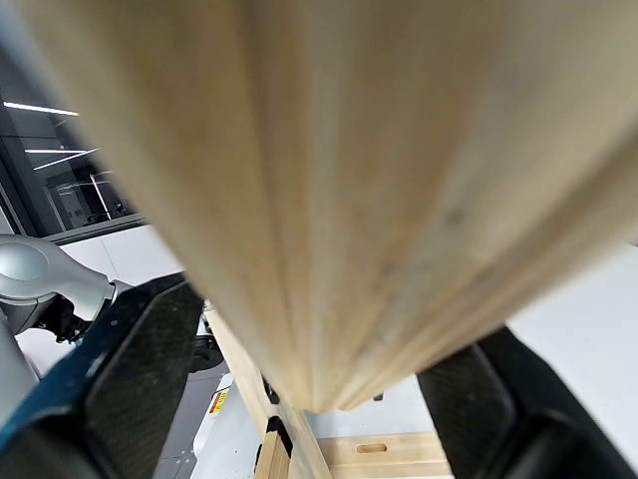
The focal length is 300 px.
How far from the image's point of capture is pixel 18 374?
0.224m

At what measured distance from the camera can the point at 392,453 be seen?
0.330m

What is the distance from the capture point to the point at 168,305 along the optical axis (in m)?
0.071

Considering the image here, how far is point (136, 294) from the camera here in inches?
2.93

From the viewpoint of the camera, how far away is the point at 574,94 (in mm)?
56

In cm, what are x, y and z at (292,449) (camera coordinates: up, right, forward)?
(-17.0, -1.7, 26.9)

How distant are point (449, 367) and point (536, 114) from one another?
51 millimetres

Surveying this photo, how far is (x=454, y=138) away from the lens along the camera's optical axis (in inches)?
2.08

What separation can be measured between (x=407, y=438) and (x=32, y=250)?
1.394 feet

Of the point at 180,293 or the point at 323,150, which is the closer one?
the point at 323,150

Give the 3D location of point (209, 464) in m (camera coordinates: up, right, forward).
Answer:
(-0.259, -0.128, 0.378)

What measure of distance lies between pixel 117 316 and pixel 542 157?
9.0cm

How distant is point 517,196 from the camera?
54 mm

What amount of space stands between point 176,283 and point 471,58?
0.250 feet

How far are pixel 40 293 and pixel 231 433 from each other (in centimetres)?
28.4

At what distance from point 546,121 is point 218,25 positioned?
64mm

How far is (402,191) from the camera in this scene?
52mm

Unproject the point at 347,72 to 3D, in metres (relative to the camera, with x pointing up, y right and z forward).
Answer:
(0.034, 0.006, 0.056)

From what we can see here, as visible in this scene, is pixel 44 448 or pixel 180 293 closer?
pixel 44 448

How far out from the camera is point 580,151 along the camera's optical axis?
0.057m
